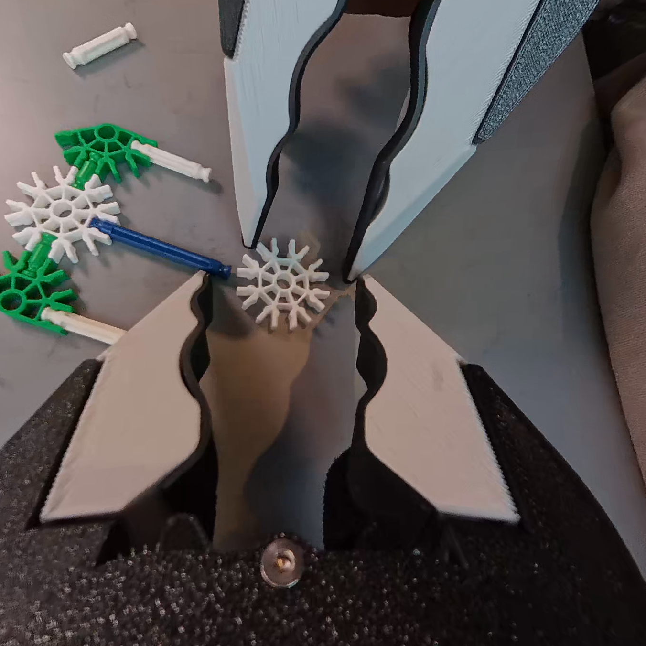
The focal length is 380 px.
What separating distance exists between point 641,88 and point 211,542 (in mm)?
280

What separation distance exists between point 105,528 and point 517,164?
23.4 cm

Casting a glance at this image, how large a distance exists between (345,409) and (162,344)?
0.267ft

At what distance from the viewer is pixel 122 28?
0.159m

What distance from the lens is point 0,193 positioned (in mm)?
135

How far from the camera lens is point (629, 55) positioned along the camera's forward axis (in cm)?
26.9

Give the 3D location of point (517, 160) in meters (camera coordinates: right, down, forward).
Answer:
(0.101, -0.086, 0.212)

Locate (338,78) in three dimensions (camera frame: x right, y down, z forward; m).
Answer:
(0.006, -0.122, 0.193)

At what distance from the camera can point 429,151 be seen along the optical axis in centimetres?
12.4

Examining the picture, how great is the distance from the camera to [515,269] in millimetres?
194

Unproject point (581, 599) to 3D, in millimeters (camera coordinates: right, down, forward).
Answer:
(35, 37, 56)

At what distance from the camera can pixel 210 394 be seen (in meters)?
0.140

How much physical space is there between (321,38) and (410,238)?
0.092 meters

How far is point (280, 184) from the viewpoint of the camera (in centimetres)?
17.0

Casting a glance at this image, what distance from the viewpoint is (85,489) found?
2.43 inches

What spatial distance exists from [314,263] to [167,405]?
0.098m

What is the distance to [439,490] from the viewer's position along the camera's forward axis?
0.222ft

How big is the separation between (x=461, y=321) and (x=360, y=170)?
84 mm
